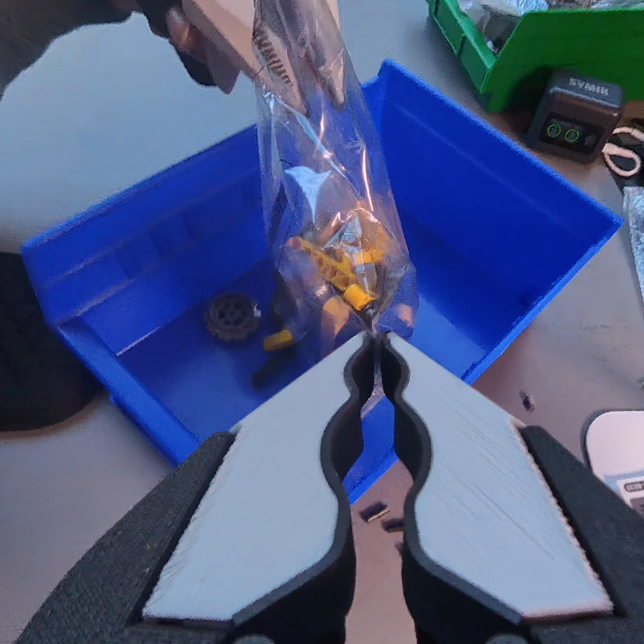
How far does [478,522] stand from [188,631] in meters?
0.043

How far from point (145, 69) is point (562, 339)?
47.1cm

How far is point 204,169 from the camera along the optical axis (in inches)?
12.70

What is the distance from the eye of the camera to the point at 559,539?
6.6cm

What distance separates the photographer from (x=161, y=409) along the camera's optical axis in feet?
0.926

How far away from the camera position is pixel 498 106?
523 mm

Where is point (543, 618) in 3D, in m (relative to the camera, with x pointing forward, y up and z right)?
(0.055, -0.039, 0.029)

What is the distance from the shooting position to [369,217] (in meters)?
0.152

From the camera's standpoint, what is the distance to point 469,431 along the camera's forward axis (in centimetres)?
9.0

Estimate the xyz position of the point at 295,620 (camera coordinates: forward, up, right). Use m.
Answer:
(0.064, -0.042, -0.003)

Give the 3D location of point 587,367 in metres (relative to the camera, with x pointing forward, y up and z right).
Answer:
(0.358, -0.038, 0.212)

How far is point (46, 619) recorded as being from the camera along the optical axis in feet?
0.208

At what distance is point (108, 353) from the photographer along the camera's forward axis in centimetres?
30.4

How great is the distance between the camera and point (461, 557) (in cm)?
6.5
